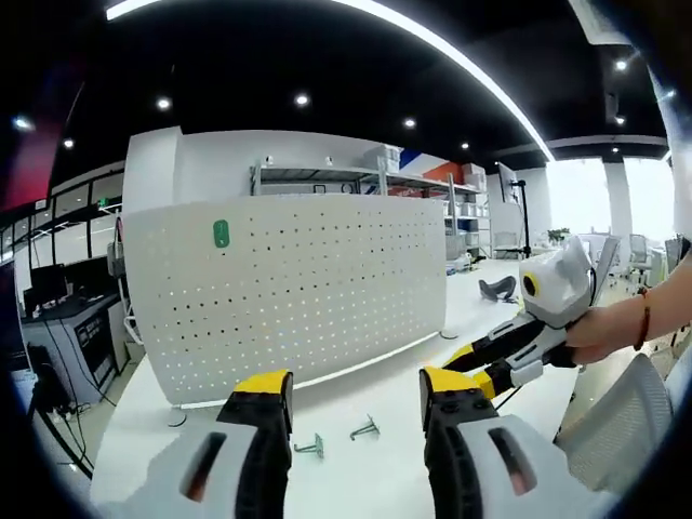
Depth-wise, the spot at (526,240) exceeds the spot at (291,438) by 137 cm.
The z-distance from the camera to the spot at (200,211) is 30 cm.
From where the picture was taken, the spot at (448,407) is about 7 cm away.
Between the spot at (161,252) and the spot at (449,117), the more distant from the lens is the spot at (449,117).
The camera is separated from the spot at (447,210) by 349 cm.
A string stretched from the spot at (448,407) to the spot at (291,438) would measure 32 cm.
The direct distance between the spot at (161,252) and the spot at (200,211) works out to 10 cm.
